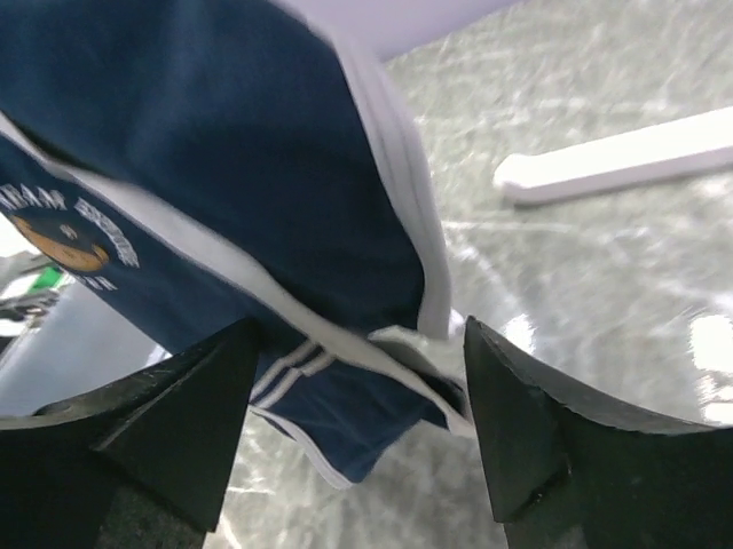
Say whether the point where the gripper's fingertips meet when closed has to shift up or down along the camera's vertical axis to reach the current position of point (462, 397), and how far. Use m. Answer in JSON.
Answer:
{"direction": "down", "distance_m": 0.021}

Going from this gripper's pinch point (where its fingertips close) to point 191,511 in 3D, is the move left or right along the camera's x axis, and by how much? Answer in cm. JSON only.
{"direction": "left", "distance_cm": 3.4}

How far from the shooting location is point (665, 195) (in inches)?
11.14

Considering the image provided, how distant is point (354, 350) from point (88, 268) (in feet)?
0.298

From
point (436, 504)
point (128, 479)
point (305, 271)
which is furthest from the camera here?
point (436, 504)

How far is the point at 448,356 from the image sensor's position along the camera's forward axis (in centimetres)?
29.4

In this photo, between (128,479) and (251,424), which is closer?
(128,479)

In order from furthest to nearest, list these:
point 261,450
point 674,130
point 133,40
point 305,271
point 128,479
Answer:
1. point 261,450
2. point 674,130
3. point 305,271
4. point 133,40
5. point 128,479

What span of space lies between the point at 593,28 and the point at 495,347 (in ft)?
1.469

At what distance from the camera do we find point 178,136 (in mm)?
95

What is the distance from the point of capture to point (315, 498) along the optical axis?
28.6 cm

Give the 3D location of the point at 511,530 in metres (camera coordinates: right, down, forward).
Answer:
(0.029, 0.055, 0.095)

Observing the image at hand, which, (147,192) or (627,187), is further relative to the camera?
(627,187)

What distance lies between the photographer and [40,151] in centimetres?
10.6

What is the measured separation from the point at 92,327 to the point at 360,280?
2.197 feet

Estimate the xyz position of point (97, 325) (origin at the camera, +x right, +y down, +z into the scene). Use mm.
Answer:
(-399, 77, 643)

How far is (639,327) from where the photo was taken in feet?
0.799

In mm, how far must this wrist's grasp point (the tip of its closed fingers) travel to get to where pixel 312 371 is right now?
22

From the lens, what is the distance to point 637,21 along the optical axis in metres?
0.403

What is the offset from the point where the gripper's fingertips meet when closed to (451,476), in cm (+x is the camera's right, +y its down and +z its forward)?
(4.8, 9.6, 10.0)

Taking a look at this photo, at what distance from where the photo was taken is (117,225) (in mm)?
124

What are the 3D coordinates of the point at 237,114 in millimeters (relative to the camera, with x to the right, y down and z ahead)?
(-28, -32, 92)

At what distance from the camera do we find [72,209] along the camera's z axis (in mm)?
124

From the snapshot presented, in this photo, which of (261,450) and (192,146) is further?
(261,450)

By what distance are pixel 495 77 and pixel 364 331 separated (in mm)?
427

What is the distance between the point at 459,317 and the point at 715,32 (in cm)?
29.9
